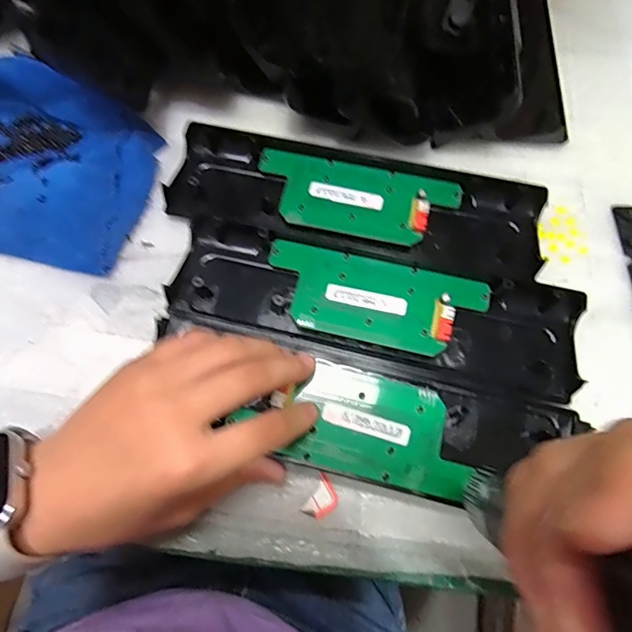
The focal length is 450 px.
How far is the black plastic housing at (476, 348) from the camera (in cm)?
27.9
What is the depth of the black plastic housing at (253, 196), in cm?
30.5
